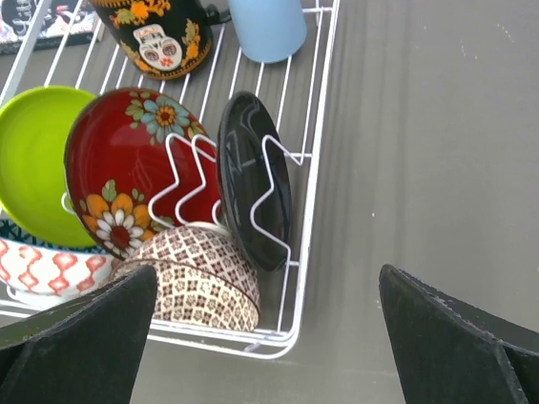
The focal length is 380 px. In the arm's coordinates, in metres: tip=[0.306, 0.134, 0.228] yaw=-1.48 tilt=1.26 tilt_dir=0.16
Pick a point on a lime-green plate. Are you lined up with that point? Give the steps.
Lime-green plate: at (25, 142)
Going straight down, the gripper lands at: (314, 328)
Offset right in the image ≈ -0.235 m
Offset up in the image ≈ 0.145 m
Image right, in the arm's axes = (cos(yaw), sin(yaw)) = (cos(-1.48), sin(-1.48)) = (0.091, -0.996)
Image up, in the arm's axes = (-sin(yaw), cos(yaw)) = (0.996, 0.091)
Move = offset right * image right + offset up * image up = -0.235 * (0.091, -0.996) + 0.145 * (0.996, 0.091) = (0.123, 0.247) m
New position = tip + move = (0.306, 0.134) + (0.123, 0.247) = (0.429, 0.381) m
Distance to move = sqrt(0.123^2 + 0.247^2) = 0.276 m
Lined up (within 0.02 m)? 0.276 >= 0.02, so no
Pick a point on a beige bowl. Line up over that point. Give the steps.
Beige bowl: at (207, 283)
Going straight down, the gripper lands at: (314, 328)
Offset right in the image ≈ -0.066 m
Offset up in the image ≈ 0.021 m
Image right, in the arm's axes = (cos(yaw), sin(yaw)) = (cos(-1.48), sin(-1.48)) = (0.091, -0.996)
Image up, in the arm's axes = (-sin(yaw), cos(yaw)) = (0.996, 0.091)
Move = offset right * image right + offset up * image up = -0.066 * (0.091, -0.996) + 0.021 * (0.996, 0.091) = (0.015, 0.068) m
New position = tip + move = (0.306, 0.134) + (0.015, 0.068) = (0.321, 0.202) m
Distance to move = sqrt(0.015^2 + 0.068^2) = 0.070 m
Already lined up (within 0.02 m)? 0.070 >= 0.02, so no
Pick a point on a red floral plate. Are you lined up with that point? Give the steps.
Red floral plate: at (116, 159)
Going straight down, the gripper lands at: (314, 328)
Offset right in the image ≈ -0.152 m
Offset up in the image ≈ 0.127 m
Image right, in the arm's axes = (cos(yaw), sin(yaw)) = (cos(-1.48), sin(-1.48)) = (0.091, -0.996)
Image up, in the arm's axes = (-sin(yaw), cos(yaw)) = (0.996, 0.091)
Move = offset right * image right + offset up * image up = -0.152 * (0.091, -0.996) + 0.127 * (0.996, 0.091) = (0.113, 0.163) m
New position = tip + move = (0.306, 0.134) + (0.113, 0.163) = (0.419, 0.297) m
Distance to move = sqrt(0.113^2 + 0.163^2) = 0.198 m
Lined up (within 0.02 m)? 0.198 >= 0.02, so no
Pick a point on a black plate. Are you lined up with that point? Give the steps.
Black plate: at (245, 123)
Going straight down, the gripper lands at: (314, 328)
Offset right in the image ≈ -0.038 m
Offset up in the image ≈ 0.139 m
Image right, in the arm's axes = (cos(yaw), sin(yaw)) = (cos(-1.48), sin(-1.48)) = (0.091, -0.996)
Image up, in the arm's axes = (-sin(yaw), cos(yaw)) = (0.996, 0.091)
Move = offset right * image right + offset up * image up = -0.038 * (0.091, -0.996) + 0.139 * (0.996, 0.091) = (0.135, 0.050) m
New position = tip + move = (0.306, 0.134) + (0.135, 0.050) = (0.441, 0.184) m
Distance to move = sqrt(0.135^2 + 0.050^2) = 0.144 m
Lined up (within 0.02 m)? 0.144 >= 0.02, so no
